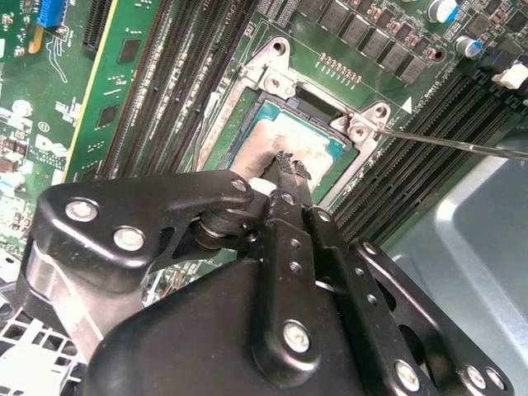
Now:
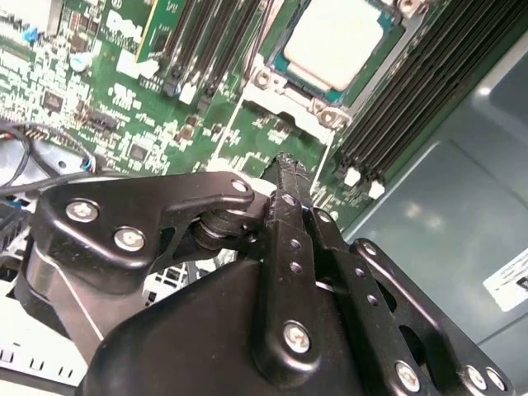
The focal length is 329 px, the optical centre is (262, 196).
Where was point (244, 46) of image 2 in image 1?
[188, 166]
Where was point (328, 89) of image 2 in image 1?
hidden
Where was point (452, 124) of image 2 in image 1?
[414, 239]
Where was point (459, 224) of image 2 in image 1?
hidden
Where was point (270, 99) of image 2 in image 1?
hidden
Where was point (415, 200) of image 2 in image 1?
hidden
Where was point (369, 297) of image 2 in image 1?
on the gripper
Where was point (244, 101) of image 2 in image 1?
hidden
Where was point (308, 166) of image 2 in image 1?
hidden
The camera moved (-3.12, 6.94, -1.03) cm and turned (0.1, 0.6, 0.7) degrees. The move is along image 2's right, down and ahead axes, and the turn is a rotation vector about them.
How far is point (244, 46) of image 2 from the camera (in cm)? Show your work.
Match in image 1: (188, 166)
Lens distortion: small
With the camera's turn undone = (188, 166) rotated by (-0.1, -0.6, -0.7) degrees = (184, 167)
Disparity in y = 167 - 46 = 121 px
Pixels from centre = 167 - 196 = -29 px
Depth = (focal length × move down - pixels from centre × move ahead) / disparity = (329 × 6.94 - (-29) × (-1.03)) / 121 = (2283.26 - 29.87) / 121 = 2253.39 / 121 = 18.6 cm
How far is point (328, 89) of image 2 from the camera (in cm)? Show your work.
Match in image 1: hidden, so can't triangulate
Depth by eye ≈ 19.2 cm
